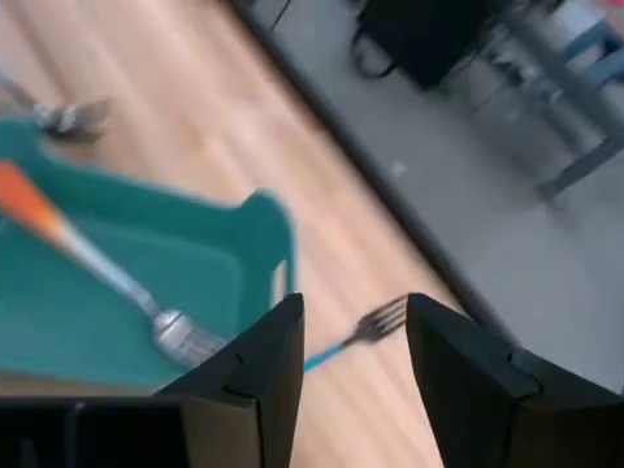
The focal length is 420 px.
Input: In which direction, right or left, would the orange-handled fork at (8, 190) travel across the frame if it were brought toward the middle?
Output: right
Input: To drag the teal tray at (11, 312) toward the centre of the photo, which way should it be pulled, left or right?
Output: right
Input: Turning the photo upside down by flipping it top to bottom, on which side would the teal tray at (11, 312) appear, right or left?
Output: left
